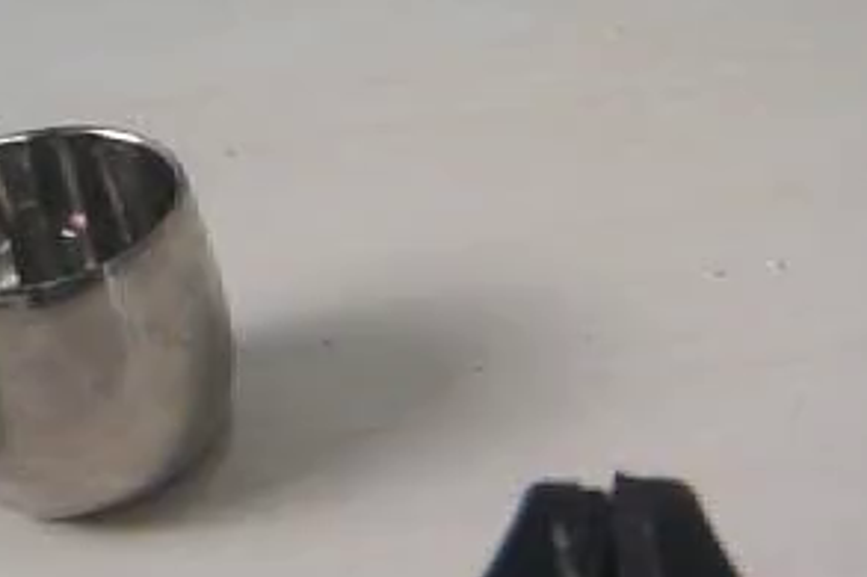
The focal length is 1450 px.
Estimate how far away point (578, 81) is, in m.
0.525
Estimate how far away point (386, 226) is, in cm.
45.2
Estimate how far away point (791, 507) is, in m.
0.359
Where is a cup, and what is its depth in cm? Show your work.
Pixel: (63, 392)
Opposite edges: (13, 138), (105, 508)
Span in pixels = sqrt((105 - 13)^2 + (508 - 138)^2) = 381 px
Actual span ≈ 9.1 cm
Depth = focal length * actual span / span in pixels = 1450 * 9.1 / 381 = 34.6 cm
